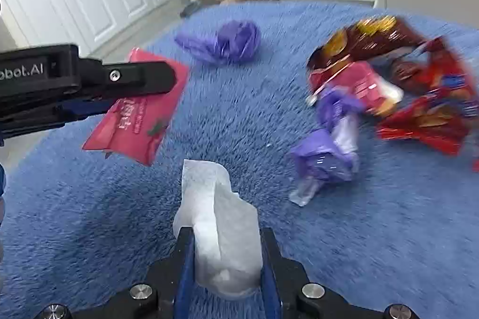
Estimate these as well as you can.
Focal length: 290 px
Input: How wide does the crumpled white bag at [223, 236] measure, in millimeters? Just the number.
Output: 35
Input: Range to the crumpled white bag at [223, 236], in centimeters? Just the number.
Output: 11.1
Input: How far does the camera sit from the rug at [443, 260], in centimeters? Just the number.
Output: 11.4
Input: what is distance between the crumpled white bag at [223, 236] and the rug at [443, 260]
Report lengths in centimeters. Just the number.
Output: 11.7
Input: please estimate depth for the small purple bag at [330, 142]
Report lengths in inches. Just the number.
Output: 6.0
